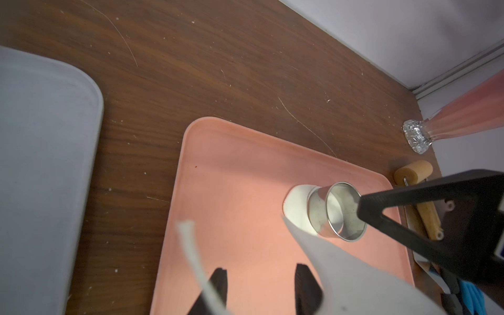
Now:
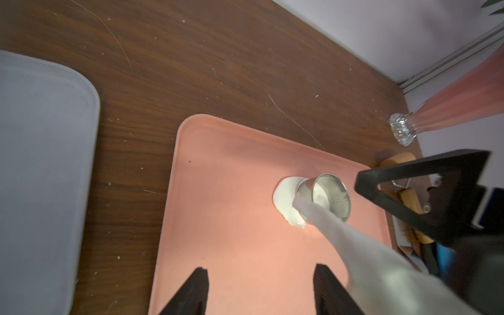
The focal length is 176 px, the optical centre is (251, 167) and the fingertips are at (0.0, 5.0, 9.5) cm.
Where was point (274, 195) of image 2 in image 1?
[284, 204]
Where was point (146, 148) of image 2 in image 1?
[150, 151]
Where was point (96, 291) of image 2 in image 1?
[90, 308]
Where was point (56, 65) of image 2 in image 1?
[60, 63]
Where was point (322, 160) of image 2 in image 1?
[335, 167]
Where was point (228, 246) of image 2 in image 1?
[235, 260]
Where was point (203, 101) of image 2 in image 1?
[212, 103]
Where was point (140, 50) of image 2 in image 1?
[147, 50]
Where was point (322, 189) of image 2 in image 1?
[336, 199]
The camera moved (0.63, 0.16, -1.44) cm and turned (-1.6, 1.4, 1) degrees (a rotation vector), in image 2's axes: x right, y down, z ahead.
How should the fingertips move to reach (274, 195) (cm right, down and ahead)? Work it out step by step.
In image 1: (284, 204)
Lens distortion: small
Without the rotation = (284, 204) rotated by (1.6, -1.4, -1) degrees = (280, 198)
Disparity in x = 280 - 274 = 6 px, too small to triangulate
Depth ≈ 24.6 cm
Right of the camera ≈ 3.1 cm
Down from the camera ≈ 3.5 cm
From the fingertips = (right, down, depth) - fingertips = (3.1, 3.5, 24.6) - (0.0, 5.0, 9.5) = (3.1, -1.5, 15.1) cm
Would closing now pinch that exact spot? no
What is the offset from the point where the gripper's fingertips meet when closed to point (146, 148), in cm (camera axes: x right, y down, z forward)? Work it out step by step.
In image 1: (150, 151)
Lens distortion: small
Without the rotation = (150, 151) rotated by (1.6, -1.4, -1) degrees = (144, 148)
Disparity in x = 144 - 146 = -2 px, too small to triangulate
Depth ≈ 18.8 cm
Right of the camera = (x - centre x) * depth / focal length = (146 - 251) * 18.8 / 176 = -11.2 cm
Down from the camera = (y - centre y) * depth / focal length = (148 - 167) * 18.8 / 176 = -2.0 cm
From the fingertips = (right, down, depth) - fingertips = (-11.2, -2.0, 18.8) - (0.0, 5.0, 9.5) = (-11.2, -7.0, 9.3) cm
Would closing now pinch that exact spot? no
